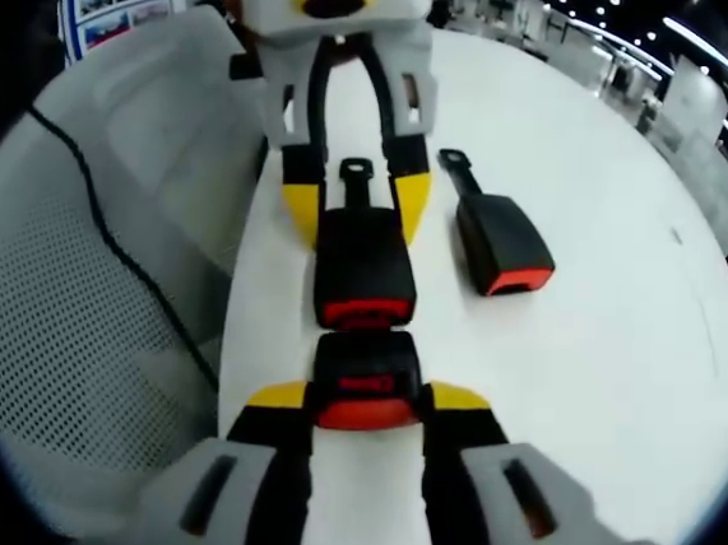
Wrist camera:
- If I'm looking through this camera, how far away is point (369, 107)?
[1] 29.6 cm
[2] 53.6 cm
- [1]
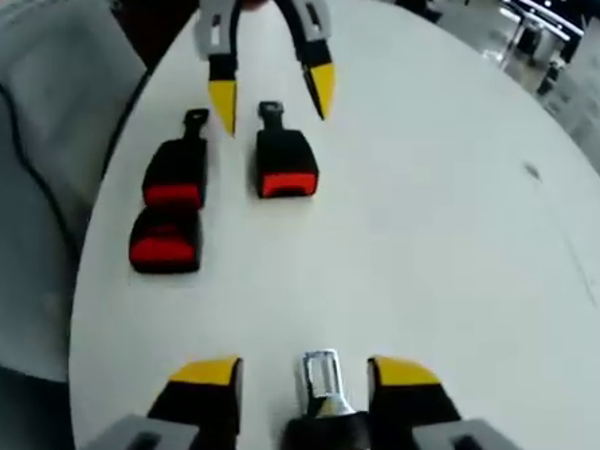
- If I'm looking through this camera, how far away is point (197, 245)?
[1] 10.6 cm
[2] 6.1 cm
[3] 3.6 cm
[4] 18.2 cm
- [4]
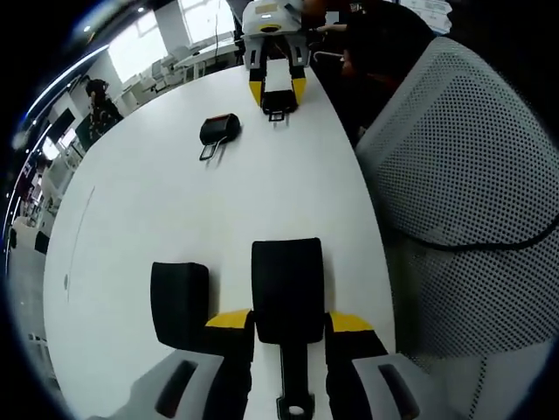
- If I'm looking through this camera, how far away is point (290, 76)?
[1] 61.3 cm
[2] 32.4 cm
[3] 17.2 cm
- [2]
